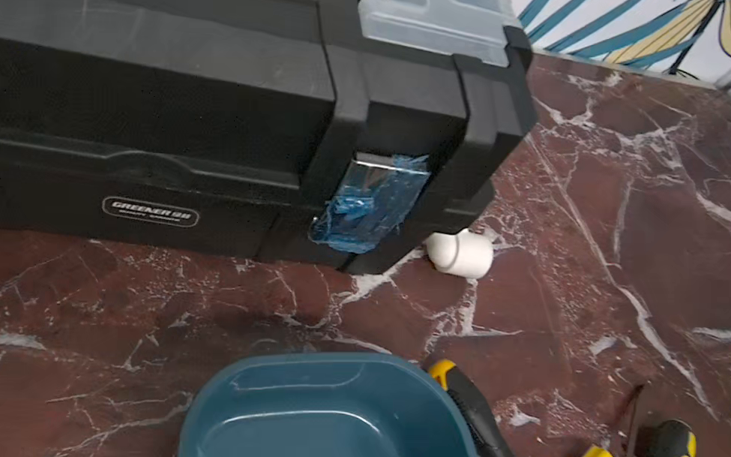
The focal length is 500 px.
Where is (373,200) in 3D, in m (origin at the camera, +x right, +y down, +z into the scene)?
(0.002, -0.014, 0.291)

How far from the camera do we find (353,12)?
0.257 metres

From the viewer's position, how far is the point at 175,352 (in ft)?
1.023

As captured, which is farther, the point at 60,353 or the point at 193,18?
the point at 60,353

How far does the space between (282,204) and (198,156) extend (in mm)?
55

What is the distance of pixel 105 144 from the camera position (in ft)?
0.770

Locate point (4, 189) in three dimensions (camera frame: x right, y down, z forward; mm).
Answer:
(-209, -21, 252)

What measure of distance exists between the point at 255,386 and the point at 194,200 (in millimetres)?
110

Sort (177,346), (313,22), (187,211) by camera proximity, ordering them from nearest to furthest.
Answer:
1. (313,22)
2. (187,211)
3. (177,346)

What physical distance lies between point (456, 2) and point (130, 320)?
0.867ft

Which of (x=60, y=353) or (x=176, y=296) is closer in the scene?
(x=60, y=353)

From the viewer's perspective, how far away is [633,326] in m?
0.509

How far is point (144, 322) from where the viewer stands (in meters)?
0.311

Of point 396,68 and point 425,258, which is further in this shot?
point 425,258

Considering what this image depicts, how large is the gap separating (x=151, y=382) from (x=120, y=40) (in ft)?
0.643

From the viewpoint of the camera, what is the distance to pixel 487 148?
11.07 inches

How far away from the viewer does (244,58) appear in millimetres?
223

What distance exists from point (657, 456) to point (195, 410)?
34.1 cm

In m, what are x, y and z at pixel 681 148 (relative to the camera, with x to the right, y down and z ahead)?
(0.346, -0.087, 0.692)

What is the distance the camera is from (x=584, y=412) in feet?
1.441

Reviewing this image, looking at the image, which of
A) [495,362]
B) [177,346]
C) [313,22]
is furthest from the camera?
[495,362]

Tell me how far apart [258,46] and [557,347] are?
0.347 m

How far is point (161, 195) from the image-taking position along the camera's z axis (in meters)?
0.274
